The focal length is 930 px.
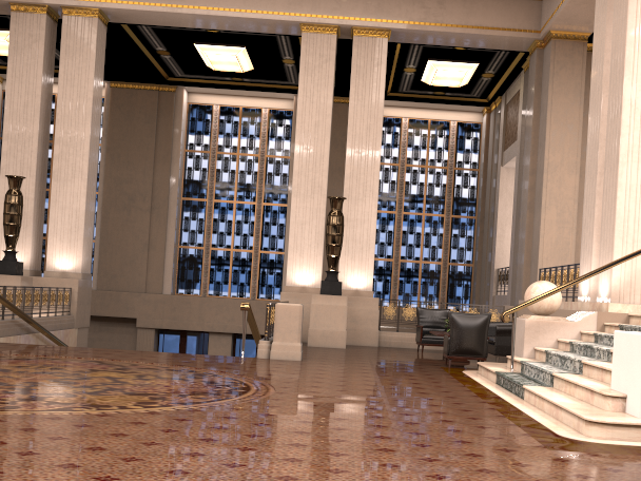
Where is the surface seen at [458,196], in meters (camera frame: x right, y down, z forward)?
(3.86, -1.23, 25.98)

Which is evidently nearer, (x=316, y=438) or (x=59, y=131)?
(x=316, y=438)

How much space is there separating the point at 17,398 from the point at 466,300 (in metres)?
19.4

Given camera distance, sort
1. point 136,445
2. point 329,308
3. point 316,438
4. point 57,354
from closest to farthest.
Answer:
1. point 136,445
2. point 316,438
3. point 57,354
4. point 329,308

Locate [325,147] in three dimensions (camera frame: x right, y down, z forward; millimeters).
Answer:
(103, -1863, 18751)

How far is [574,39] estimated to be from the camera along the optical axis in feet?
59.1

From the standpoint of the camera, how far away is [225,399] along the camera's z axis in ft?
26.9

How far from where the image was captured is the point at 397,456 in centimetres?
568

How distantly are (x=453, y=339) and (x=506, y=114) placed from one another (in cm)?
1124

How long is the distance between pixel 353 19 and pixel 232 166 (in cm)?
844

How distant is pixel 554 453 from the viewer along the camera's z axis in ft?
20.1

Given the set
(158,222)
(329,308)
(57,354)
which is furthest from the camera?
(158,222)

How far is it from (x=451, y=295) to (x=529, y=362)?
14753 mm

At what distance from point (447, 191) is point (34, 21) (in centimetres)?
1191

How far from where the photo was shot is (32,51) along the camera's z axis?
19015 mm

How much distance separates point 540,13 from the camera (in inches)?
733

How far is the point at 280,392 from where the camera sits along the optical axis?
8.90 metres

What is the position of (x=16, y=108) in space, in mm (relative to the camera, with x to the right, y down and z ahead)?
(-6018, -2610, 18959)

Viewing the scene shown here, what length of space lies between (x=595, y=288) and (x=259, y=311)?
13.2 meters

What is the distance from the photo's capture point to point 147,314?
82.1 feet

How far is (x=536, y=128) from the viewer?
18.6m

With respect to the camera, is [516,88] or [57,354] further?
[516,88]

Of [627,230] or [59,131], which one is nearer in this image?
[627,230]
